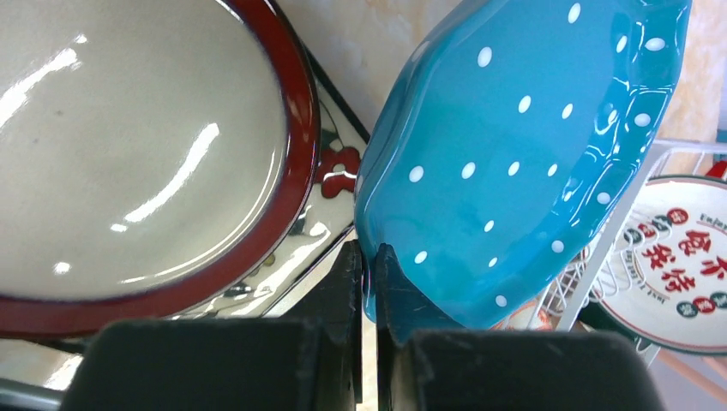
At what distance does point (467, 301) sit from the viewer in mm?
216

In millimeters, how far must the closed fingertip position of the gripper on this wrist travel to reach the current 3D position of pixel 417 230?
27

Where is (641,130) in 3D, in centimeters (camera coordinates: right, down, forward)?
(15.2, -4.2, 20.4)

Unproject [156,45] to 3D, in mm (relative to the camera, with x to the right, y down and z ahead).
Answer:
(-94, -70, 161)

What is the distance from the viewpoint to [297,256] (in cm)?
26.2

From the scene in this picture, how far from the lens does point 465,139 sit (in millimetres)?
153

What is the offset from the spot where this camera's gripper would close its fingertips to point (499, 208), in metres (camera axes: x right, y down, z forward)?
(0.067, -0.018, 0.043)

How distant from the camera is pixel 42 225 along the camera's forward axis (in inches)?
6.70

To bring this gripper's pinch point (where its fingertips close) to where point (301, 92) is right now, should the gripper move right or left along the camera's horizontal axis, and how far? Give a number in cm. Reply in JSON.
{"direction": "left", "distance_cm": 3.6}

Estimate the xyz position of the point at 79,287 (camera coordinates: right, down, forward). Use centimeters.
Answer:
(-15.2, 4.3, 19.2)

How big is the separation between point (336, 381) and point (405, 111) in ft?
0.277

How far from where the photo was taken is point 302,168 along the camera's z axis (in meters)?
0.217

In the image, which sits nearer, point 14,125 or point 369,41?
point 14,125

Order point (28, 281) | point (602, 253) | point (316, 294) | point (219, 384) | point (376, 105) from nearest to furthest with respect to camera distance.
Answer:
point (219, 384) → point (316, 294) → point (28, 281) → point (376, 105) → point (602, 253)

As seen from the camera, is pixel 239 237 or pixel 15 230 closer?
pixel 15 230

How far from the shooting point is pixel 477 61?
0.440ft

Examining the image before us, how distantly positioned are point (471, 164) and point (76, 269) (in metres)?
0.202

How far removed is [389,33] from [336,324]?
0.714ft

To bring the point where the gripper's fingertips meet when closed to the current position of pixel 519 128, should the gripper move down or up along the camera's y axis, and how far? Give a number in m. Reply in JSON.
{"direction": "up", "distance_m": 0.054}

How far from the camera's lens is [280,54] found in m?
0.182

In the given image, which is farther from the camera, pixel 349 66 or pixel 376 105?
pixel 376 105

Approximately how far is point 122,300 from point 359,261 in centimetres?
16.3

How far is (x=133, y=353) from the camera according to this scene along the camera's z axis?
0.032 metres

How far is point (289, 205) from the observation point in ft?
0.739

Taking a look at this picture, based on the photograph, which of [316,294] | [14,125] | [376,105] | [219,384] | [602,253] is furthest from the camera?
[602,253]

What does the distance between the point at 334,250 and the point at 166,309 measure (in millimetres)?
112
